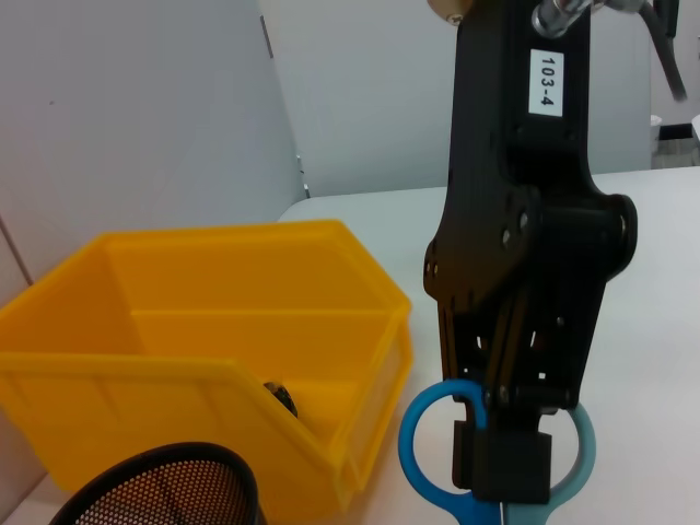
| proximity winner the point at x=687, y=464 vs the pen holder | The pen holder |
